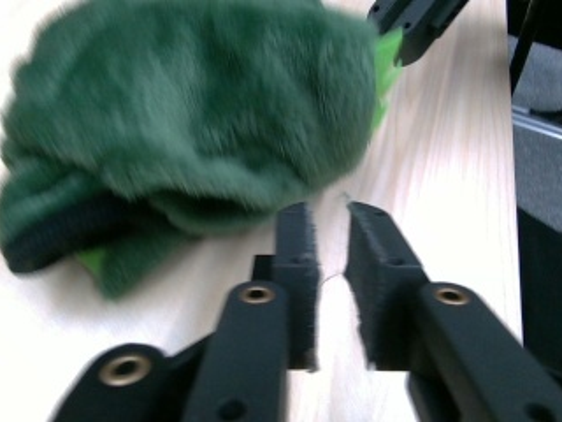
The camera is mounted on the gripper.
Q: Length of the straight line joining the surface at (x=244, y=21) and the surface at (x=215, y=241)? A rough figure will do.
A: 9 cm
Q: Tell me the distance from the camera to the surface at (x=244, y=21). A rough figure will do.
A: 13 cm
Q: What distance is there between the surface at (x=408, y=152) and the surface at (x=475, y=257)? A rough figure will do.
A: 7 cm
